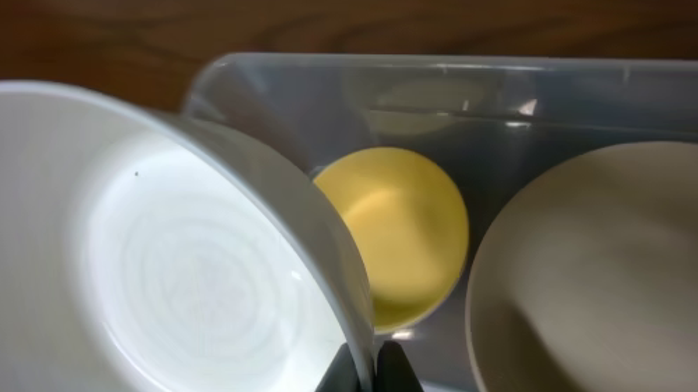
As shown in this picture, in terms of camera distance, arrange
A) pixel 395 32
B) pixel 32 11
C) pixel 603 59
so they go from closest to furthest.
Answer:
pixel 603 59, pixel 395 32, pixel 32 11

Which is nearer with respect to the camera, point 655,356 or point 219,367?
point 219,367

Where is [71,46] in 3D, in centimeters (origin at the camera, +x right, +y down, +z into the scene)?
(-34.2, -18.4, 57.7)

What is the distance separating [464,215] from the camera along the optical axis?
0.855 ft

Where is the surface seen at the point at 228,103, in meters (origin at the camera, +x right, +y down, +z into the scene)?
(-0.071, -0.054, 0.271)

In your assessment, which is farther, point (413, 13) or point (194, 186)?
point (413, 13)

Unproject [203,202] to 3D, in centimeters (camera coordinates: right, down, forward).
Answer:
(-4.1, 0.2, 13.1)

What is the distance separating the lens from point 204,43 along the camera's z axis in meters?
0.49

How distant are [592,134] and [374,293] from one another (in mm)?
157

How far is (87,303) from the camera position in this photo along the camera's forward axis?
14.9cm

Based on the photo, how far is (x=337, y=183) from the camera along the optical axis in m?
0.30

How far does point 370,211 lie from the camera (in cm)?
30.9

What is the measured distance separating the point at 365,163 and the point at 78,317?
0.19 metres

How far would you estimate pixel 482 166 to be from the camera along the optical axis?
0.28m

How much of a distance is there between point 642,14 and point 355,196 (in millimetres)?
256

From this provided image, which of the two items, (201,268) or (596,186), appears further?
(596,186)

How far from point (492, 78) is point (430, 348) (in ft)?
0.59

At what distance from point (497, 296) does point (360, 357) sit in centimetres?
16.6

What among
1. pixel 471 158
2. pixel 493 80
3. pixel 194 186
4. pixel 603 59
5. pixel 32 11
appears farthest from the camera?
pixel 32 11

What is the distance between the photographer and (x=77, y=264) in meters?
0.15

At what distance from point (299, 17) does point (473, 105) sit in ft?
0.92

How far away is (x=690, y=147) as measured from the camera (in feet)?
0.65

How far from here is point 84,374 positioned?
14.6 cm
